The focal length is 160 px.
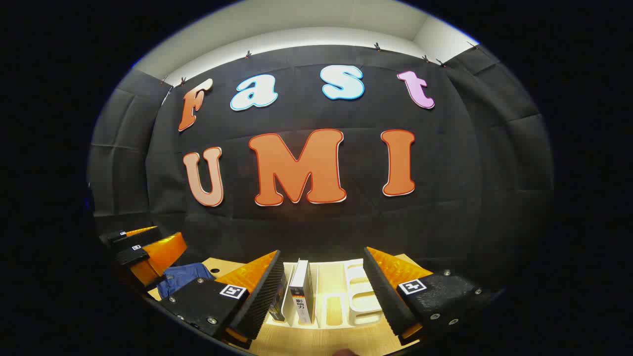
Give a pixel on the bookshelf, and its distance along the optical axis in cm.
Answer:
[358,296], 28.5 cm

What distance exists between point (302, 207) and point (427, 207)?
0.560 meters

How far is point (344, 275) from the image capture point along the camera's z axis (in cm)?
38.7

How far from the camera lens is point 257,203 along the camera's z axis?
0.614 meters

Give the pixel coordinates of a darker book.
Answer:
[279, 301]

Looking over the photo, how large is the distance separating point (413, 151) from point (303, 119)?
0.478 metres

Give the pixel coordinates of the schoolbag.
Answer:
(185,277)

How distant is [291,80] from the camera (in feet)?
2.014

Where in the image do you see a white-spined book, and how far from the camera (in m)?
(302, 291), 0.262 m

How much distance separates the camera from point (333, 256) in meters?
0.652

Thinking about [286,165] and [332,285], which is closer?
[332,285]

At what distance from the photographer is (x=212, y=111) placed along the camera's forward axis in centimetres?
62.0

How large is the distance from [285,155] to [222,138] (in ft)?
1.087

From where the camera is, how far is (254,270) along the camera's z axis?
98 millimetres

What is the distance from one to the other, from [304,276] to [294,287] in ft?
0.193

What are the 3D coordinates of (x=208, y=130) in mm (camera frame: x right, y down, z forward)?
(-536, -286, 616)

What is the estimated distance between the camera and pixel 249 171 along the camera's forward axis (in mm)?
608

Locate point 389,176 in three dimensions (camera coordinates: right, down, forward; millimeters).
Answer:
(284, -24, 589)

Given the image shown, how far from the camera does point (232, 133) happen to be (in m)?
0.610
